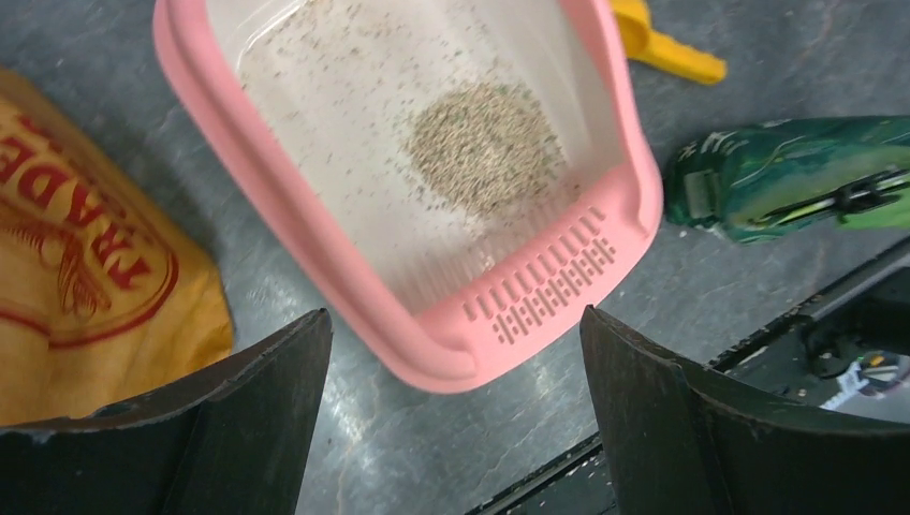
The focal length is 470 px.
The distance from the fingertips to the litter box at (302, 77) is thirty-two centimetres.
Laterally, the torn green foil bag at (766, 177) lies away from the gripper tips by twenty-six centimetres right.
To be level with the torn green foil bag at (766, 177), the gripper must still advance twenty-one centimetres.
